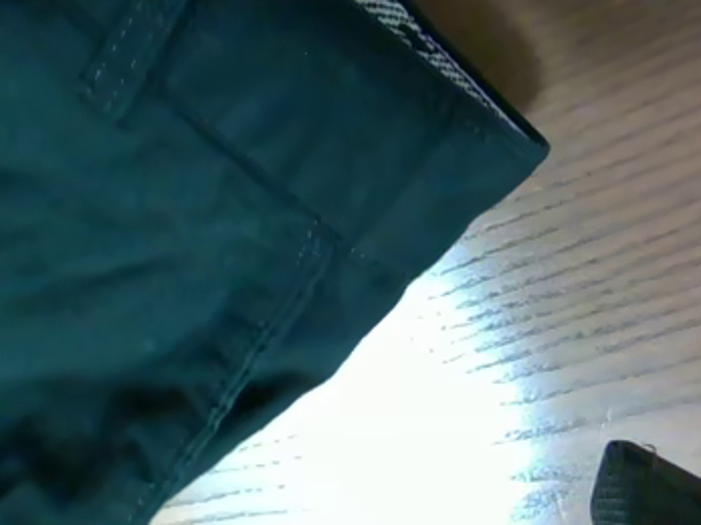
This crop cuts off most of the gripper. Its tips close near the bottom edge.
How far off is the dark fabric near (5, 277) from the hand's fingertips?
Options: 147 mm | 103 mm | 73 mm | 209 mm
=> 103 mm
